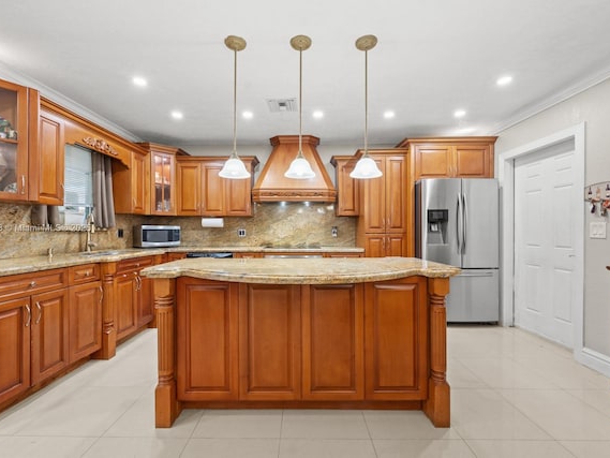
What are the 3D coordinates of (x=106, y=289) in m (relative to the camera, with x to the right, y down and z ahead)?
(-1.91, 0.58, 2.95)

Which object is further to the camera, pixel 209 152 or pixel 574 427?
pixel 209 152

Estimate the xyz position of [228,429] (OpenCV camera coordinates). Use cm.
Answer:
(-47, 123, 190)

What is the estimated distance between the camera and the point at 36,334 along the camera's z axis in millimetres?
2191

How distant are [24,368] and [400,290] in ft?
8.55

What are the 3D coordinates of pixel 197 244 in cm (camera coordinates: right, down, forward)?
(-174, 24, 500)

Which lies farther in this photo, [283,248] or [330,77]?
[283,248]

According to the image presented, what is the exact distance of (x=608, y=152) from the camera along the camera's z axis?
277 cm

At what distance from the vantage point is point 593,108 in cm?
290

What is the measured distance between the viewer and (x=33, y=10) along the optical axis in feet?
6.43

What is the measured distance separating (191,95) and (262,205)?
2.14 meters

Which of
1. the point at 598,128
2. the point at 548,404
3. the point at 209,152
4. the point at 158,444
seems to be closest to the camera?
the point at 158,444

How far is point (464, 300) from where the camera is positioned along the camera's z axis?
4005 mm

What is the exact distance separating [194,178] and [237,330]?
3.26 meters

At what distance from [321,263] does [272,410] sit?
3.46 ft

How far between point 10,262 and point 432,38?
359 centimetres

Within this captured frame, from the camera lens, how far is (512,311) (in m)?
4.07

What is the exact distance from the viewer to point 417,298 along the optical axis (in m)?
2.05

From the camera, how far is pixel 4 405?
2.05 metres

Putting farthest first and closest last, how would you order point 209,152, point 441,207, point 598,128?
point 209,152
point 441,207
point 598,128

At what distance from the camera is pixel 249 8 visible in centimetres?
197

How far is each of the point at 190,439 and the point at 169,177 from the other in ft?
12.0

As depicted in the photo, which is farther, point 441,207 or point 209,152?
point 209,152
